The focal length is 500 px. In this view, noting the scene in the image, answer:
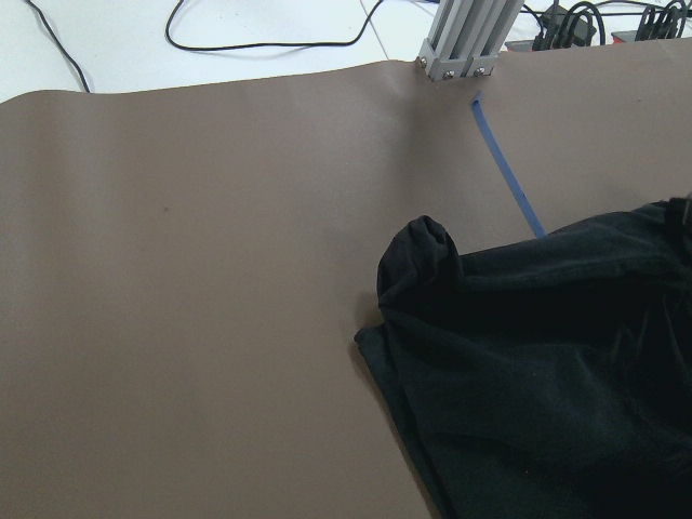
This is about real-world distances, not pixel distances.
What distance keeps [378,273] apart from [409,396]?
87mm

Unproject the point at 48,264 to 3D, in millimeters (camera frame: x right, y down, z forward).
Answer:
(-196, 1, 329)

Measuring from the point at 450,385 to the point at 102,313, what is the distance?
22.8cm

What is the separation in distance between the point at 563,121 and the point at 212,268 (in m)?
0.348

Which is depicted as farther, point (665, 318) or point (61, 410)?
point (665, 318)

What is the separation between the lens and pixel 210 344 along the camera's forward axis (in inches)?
12.65

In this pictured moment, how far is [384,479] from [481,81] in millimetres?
362

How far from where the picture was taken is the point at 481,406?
0.323m

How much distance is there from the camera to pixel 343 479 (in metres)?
0.296

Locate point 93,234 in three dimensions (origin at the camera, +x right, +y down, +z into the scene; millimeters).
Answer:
(-173, -19, 344)

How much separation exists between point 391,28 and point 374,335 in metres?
0.480

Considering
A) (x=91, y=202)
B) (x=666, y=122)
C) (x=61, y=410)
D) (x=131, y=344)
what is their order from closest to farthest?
(x=61, y=410) → (x=131, y=344) → (x=91, y=202) → (x=666, y=122)

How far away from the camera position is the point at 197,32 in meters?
0.597

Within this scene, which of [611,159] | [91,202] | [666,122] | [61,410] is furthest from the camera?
[666,122]

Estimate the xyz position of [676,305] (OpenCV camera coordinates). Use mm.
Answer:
(246, 32, 374)

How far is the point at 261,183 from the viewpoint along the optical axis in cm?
38.5

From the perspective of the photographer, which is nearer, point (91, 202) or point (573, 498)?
point (573, 498)

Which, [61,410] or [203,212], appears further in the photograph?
[203,212]

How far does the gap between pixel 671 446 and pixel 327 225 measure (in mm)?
275

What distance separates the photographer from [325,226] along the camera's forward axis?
0.376 meters

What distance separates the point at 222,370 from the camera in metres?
0.315

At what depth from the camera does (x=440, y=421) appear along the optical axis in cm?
31.5

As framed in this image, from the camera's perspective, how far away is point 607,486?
309 mm
